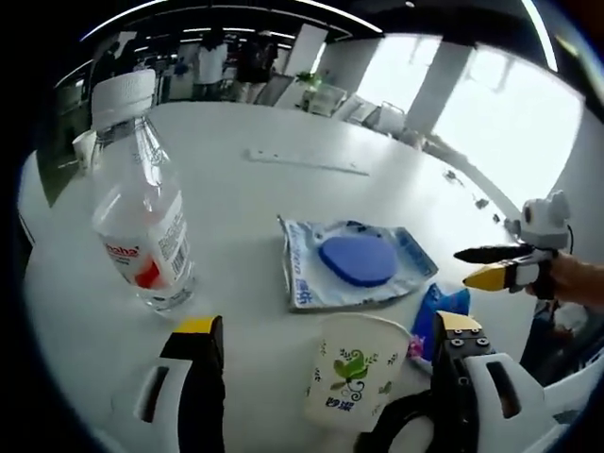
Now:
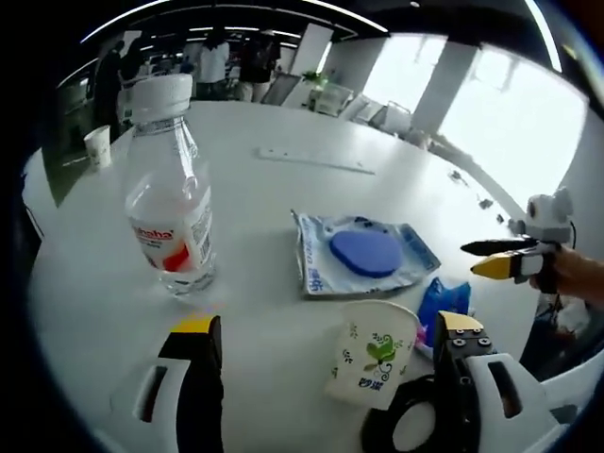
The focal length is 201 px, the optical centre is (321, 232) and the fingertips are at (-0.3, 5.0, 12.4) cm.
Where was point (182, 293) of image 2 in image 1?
[162, 309]
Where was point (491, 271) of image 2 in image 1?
[485, 283]
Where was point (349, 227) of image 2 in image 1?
[341, 233]
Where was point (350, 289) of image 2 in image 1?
[341, 301]
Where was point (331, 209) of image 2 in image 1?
[323, 212]
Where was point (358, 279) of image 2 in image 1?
[349, 290]
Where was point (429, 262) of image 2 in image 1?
[427, 268]
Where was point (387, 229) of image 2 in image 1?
[381, 234]
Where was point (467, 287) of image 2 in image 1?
[466, 293]
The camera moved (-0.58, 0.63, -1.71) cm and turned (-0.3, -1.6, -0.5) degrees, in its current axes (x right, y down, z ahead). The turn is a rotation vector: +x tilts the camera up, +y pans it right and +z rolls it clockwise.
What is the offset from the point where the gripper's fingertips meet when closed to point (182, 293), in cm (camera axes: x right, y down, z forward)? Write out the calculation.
In image 1: (162, 309)
Lens distortion: too large to triangulate
Depth ≈ 13.2 cm
Right of the camera ≈ -11.6 cm
Down from the camera ≈ 5.1 cm
Offset = (right, down, depth) - fingertips = (-11.6, 5.1, 13.2) - (-0.3, 5.0, 12.4) = (-11.3, 0.1, 0.8) cm
Would the fingertips close on that exact spot? no
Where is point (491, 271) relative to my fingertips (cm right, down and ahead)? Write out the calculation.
In image 1: (485, 283)
Lens distortion: too large to triangulate
Depth ≈ 15.4 cm
Right of the camera ≈ 18.1 cm
Down from the camera ≈ 4.1 cm
Offset = (right, down, depth) - fingertips = (18.1, 4.1, 15.4) - (-0.3, 5.0, 12.4) = (18.4, -0.9, 3.0) cm
Would the fingertips close on that exact spot? no
